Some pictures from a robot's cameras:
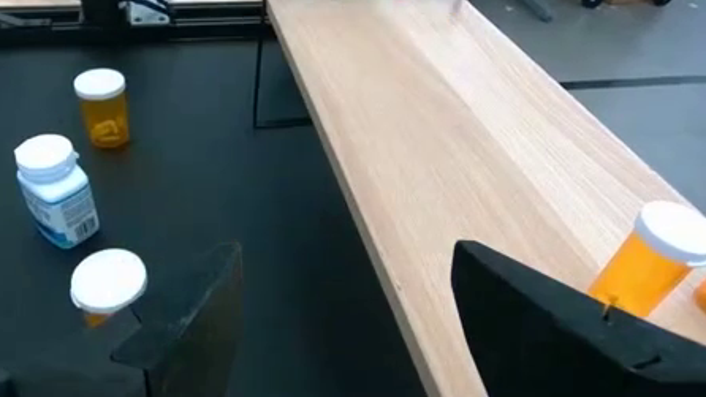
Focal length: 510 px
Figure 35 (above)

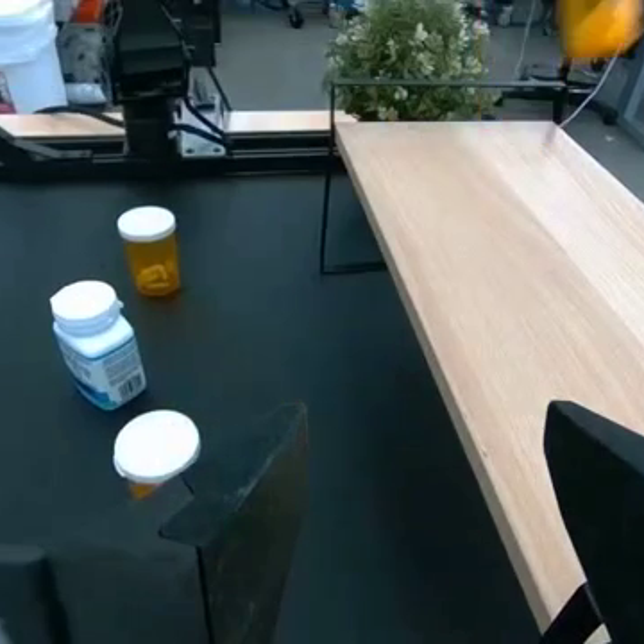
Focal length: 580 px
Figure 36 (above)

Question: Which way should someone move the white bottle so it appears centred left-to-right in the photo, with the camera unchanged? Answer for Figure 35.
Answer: right

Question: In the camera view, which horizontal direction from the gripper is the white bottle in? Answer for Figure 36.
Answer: left

